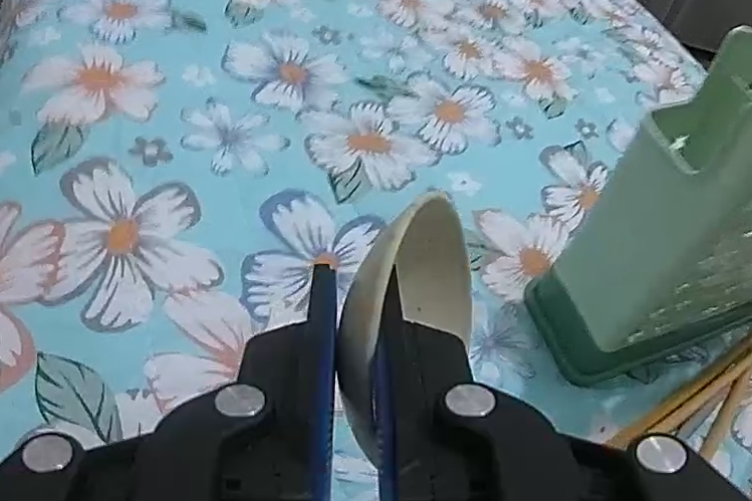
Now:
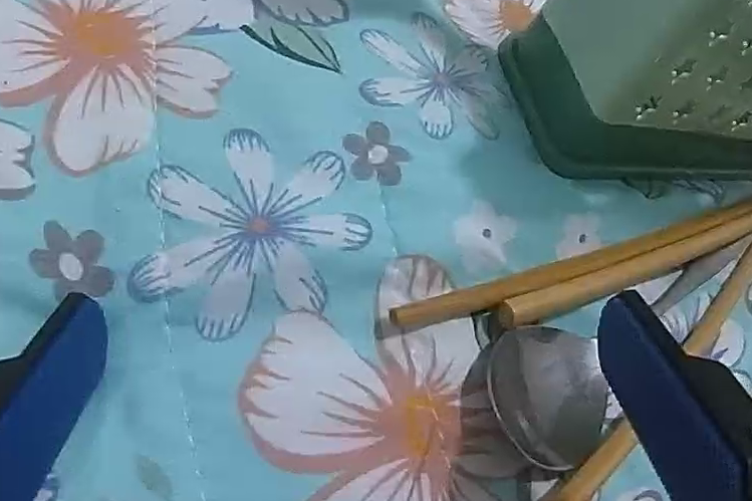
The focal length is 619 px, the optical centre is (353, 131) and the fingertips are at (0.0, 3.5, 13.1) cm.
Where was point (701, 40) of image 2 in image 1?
[670, 292]
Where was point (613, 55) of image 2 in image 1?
[610, 309]
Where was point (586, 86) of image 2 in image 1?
[592, 330]
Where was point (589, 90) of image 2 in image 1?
[594, 332]
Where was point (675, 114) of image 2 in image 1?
[658, 327]
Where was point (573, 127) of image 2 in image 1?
[586, 355]
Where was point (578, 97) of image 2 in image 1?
[587, 337]
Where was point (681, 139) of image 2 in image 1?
[667, 336]
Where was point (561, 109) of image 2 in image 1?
[576, 343]
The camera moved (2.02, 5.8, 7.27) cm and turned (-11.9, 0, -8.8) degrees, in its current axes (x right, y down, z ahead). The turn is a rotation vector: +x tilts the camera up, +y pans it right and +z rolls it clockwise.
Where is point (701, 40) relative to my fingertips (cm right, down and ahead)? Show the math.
Match in image 1: (670, 292)
Lens distortion: too large to triangulate
Depth by eye ≈ 14.2 cm
Right of the camera ≈ 9.1 cm
Down from the camera ≈ -2.4 cm
Offset = (right, down, depth) - fingertips = (9.1, -2.4, 14.2) - (0.0, 3.5, 13.1) = (9.1, -5.9, 1.1) cm
Would closing now pinch that exact spot? no
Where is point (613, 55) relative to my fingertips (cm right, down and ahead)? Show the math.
Match in image 1: (610, 309)
Lens distortion: too large to triangulate
Depth by eye ≈ 16.0 cm
Right of the camera ≈ 7.2 cm
Down from the camera ≈ -2.1 cm
Offset = (right, down, depth) - fingertips = (7.2, -2.1, 16.0) - (0.0, 3.5, 13.1) = (7.2, -5.6, 2.9) cm
Would closing now pinch that exact spot? no
